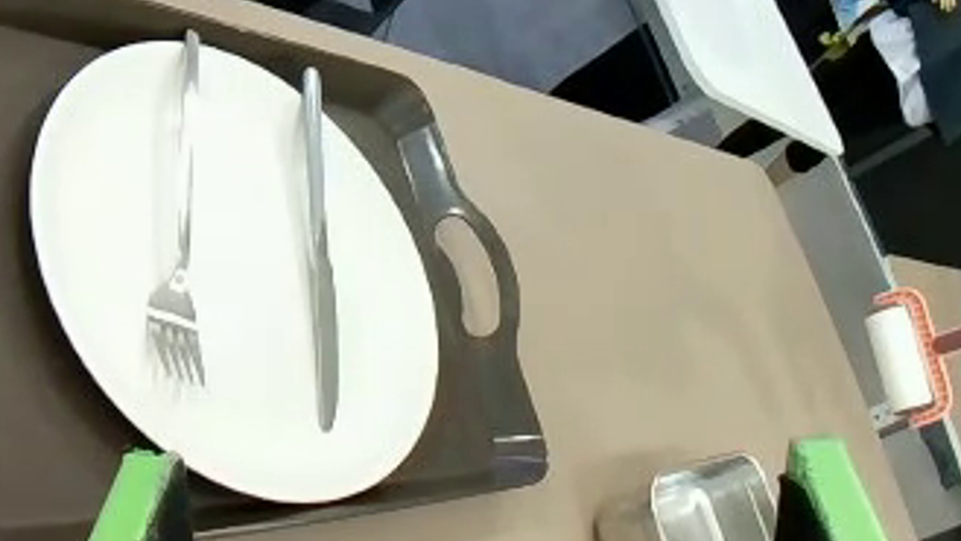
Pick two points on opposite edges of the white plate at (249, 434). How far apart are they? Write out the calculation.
Actual span ≈ 25.3 cm
Edges: (88, 66), (377, 480)
Span in the image = √((377 − 88)² + (480 − 66)²) = 505 px
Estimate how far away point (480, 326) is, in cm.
69.2
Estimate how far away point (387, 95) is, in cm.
70.2
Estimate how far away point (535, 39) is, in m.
2.779
